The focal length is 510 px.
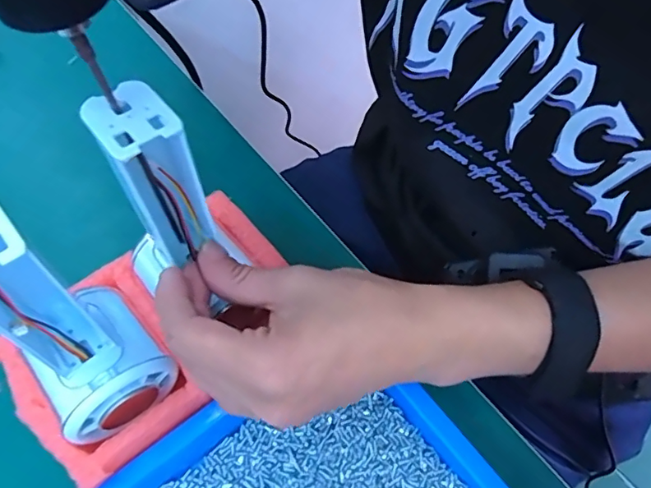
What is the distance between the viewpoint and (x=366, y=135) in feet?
1.531

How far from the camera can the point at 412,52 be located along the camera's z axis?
11.19 inches

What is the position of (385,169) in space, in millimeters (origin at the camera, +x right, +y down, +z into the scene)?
(53, -64, 441)

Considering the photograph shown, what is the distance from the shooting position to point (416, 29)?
0.893 feet

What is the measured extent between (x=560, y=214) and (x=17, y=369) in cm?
30.7

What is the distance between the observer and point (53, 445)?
0.785 feet

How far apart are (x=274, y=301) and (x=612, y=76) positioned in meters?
0.183

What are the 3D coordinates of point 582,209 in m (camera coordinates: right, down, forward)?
(0.146, -0.019, 0.288)

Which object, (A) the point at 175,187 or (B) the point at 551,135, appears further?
(B) the point at 551,135

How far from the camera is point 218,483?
266 millimetres

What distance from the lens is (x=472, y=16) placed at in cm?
25.3

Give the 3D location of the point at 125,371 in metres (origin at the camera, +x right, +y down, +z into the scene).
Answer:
(-0.090, 0.058, 0.232)

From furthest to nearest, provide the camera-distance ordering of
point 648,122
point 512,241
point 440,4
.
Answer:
1. point 512,241
2. point 440,4
3. point 648,122

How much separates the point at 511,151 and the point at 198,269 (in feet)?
0.620

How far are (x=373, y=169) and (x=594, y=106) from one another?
0.758 ft

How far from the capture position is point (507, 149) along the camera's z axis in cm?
29.7

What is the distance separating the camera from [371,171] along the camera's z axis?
18.14 inches

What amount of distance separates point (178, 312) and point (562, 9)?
0.212m

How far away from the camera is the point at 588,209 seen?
284 millimetres

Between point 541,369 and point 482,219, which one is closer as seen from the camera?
point 541,369

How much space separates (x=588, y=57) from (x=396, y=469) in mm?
220

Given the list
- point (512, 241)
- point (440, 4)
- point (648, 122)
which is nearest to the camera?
point (648, 122)
